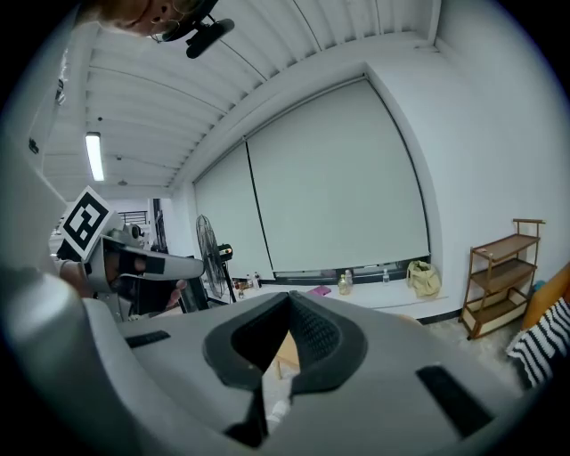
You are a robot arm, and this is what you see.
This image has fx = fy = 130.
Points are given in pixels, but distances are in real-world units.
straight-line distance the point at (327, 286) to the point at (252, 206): 1.37m
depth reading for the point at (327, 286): 1.41m
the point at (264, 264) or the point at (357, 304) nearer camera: the point at (357, 304)
